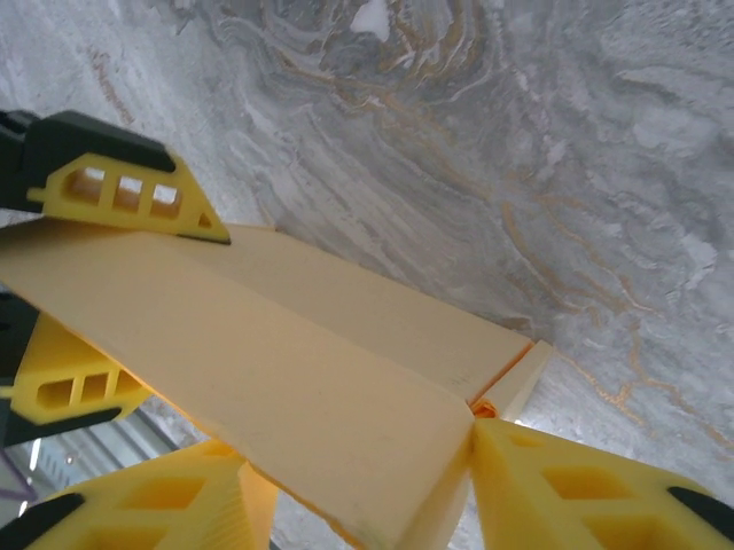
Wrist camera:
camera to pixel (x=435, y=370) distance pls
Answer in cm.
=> Roughly 11.3 centimetres from the viewpoint.
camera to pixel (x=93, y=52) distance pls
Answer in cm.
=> Roughly 31.0 centimetres from the viewpoint.
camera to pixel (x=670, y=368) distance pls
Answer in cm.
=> Roughly 16.2 centimetres from the viewpoint.
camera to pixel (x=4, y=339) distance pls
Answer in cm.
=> Roughly 14.3 centimetres from the viewpoint.
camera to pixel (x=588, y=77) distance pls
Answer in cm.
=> Roughly 16.5 centimetres from the viewpoint.
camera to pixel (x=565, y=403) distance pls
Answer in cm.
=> Roughly 18.1 centimetres from the viewpoint.
